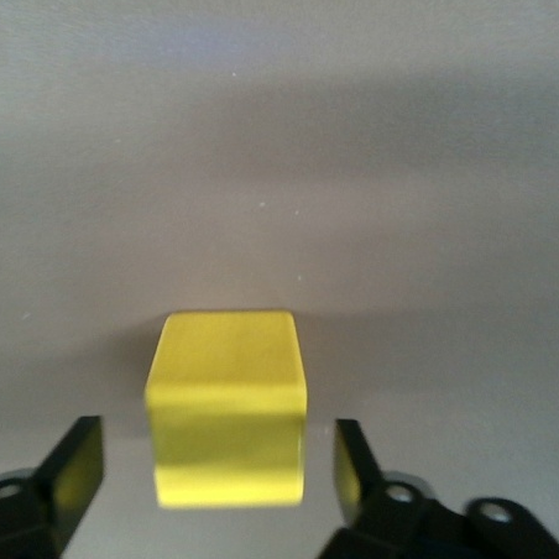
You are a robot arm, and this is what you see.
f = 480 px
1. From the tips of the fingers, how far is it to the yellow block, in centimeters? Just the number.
2.5
